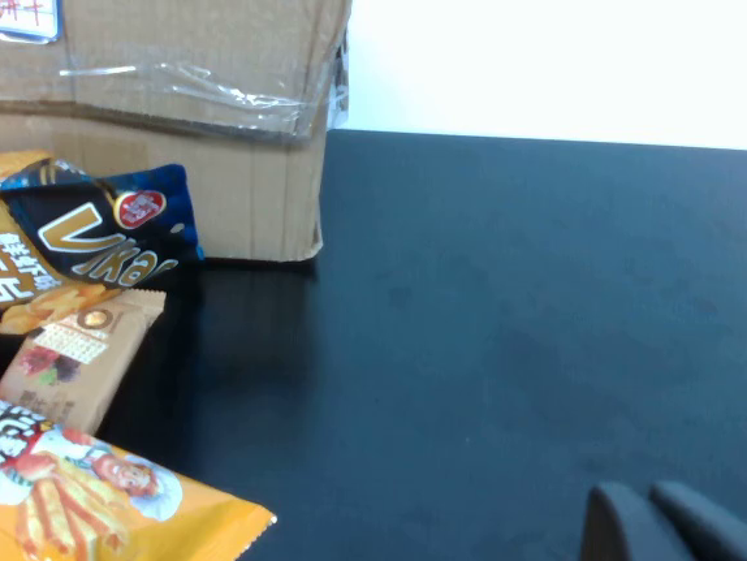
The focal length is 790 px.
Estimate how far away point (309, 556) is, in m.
0.350
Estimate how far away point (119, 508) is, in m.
0.289
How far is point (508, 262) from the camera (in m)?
0.528
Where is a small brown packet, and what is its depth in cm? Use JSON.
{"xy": [77, 358], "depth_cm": 40.1}
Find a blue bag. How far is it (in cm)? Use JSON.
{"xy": [72, 254], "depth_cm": 38.8}
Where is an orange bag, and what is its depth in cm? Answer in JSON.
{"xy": [59, 509], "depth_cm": 27.8}
